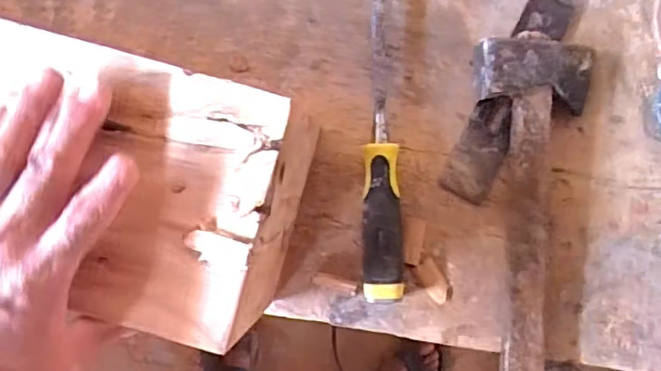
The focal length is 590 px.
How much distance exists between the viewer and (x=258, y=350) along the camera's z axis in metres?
1.143

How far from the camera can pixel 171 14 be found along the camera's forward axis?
504 mm

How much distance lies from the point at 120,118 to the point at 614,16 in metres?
0.376

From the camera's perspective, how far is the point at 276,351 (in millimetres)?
1145

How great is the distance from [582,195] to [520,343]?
128mm

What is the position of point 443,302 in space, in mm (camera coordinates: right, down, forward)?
(91, 94, 471)

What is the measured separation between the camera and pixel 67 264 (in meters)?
0.308

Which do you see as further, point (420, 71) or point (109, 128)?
point (420, 71)

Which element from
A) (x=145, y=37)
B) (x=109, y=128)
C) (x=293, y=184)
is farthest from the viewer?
(x=145, y=37)

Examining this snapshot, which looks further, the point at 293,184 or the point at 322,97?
the point at 322,97

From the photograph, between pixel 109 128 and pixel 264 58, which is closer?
pixel 109 128

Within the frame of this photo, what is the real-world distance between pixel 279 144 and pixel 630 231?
0.299 m

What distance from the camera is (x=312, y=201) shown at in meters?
0.485

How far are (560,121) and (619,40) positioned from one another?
7.7 centimetres

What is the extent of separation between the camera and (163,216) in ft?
1.112

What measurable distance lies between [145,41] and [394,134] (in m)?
0.220

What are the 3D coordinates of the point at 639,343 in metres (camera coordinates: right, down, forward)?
(0.247, 0.126, 0.460)

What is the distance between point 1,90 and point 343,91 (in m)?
0.240

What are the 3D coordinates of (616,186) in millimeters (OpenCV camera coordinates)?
(227, 1, 461)

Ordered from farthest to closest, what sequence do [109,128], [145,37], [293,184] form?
[145,37], [293,184], [109,128]

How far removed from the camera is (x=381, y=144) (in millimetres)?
456

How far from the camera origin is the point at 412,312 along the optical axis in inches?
18.73

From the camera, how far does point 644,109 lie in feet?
1.503
